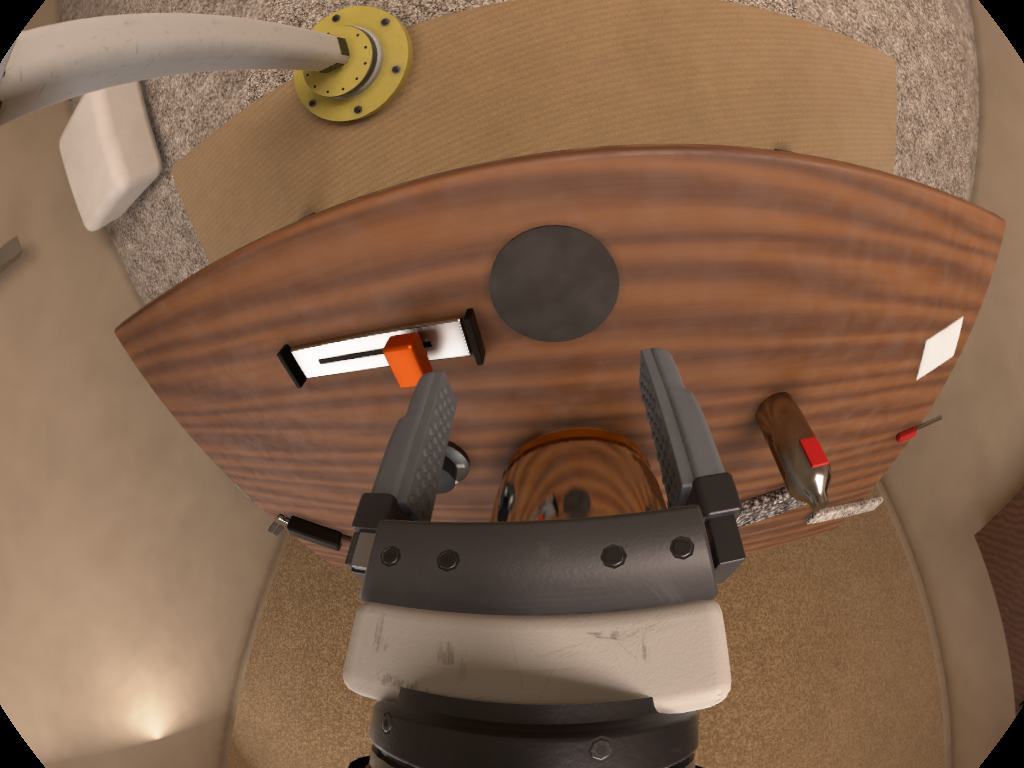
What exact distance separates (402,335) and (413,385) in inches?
2.16

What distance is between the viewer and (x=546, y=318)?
14.59 inches

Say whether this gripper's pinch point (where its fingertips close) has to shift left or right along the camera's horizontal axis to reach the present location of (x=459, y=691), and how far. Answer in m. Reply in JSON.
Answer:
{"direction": "left", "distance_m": 0.020}

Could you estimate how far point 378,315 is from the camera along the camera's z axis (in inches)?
15.17

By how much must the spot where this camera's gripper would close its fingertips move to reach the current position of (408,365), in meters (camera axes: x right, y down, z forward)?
(-0.117, -0.016, 0.231)

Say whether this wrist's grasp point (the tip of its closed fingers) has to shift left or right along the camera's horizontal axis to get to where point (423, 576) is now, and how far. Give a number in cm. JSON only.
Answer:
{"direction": "left", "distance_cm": 2.8}

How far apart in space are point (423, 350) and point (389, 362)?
3.8cm

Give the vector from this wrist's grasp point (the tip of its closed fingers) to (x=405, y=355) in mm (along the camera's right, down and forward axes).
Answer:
(-118, -26, 223)

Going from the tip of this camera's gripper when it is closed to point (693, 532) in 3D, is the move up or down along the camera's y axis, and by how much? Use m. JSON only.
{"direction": "down", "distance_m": 0.030}

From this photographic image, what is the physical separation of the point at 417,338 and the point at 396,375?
0.047m

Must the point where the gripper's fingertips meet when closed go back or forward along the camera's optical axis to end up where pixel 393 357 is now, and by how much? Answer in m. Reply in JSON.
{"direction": "forward", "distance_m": 0.225}

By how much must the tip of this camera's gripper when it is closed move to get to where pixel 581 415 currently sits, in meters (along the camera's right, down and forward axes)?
(0.080, 0.044, 0.341)

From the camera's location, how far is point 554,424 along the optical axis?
485 millimetres

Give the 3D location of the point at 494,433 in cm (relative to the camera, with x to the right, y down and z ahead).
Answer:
(-2.4, 6.9, 50.5)

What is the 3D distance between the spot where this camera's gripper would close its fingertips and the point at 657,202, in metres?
0.255

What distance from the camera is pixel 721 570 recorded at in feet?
0.209

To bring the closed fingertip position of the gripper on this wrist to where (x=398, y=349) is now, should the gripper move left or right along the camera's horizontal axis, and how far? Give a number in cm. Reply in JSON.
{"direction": "left", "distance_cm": 12.4}

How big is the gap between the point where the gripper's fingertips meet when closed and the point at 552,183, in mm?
232

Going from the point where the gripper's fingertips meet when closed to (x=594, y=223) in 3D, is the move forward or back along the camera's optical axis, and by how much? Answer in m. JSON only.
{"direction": "forward", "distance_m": 0.175}

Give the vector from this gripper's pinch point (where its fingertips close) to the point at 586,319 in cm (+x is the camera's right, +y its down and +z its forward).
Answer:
(6.6, -6.4, 23.8)
